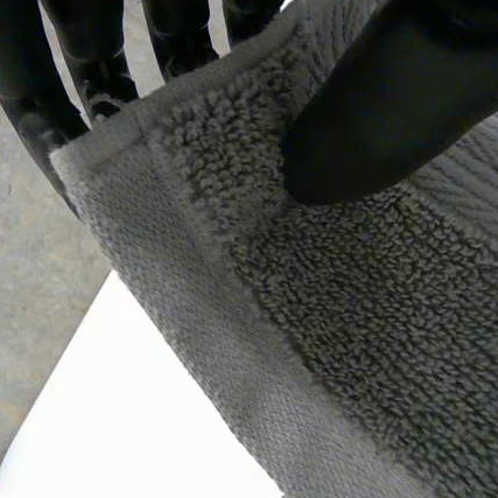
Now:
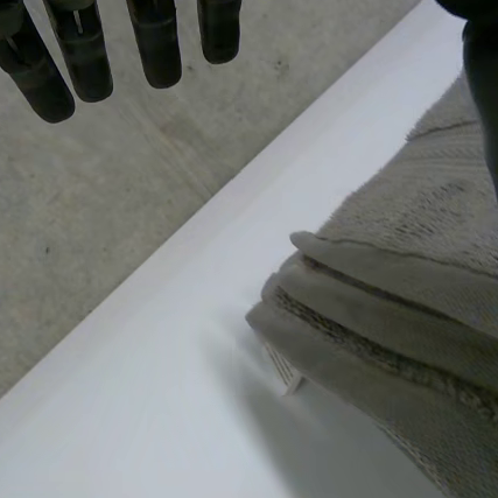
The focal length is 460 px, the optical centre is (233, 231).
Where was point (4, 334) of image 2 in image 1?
[49, 281]
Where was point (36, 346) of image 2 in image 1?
[86, 286]
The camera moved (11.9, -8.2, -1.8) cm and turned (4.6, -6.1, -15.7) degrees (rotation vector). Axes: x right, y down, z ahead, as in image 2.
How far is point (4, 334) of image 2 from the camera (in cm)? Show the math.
Match in image 1: (49, 281)
Lens distortion: small
Without the rotation = (49, 281) rotated by (-4.6, 6.1, 15.7) degrees = (91, 272)
Shift in x = 91 - 4 = 87 px
Pixels from centre = 91 - 233 = -142 px
Depth = (focal length · move right - pixels from centre · move ahead) / shift = (460 · 11.9 - (-142) · (-1.8)) / 87 = (5474 - 255.6) / 87 = 5218.4 / 87 = 60.0 cm
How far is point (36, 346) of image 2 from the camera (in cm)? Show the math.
Match in image 1: (86, 286)
Lens distortion: small
Without the rotation = (86, 286) rotated by (-4.6, 6.1, 15.7) degrees = (123, 287)
Shift in x = 123 - 36 = 87 px
Pixels from centre = 123 - 233 = -110 px
Depth = (focal length · move right - pixels from centre · move ahead) / shift = (460 · 11.9 - (-110) · (-1.8)) / 87 = (5474 - 198) / 87 = 5276 / 87 = 60.6 cm
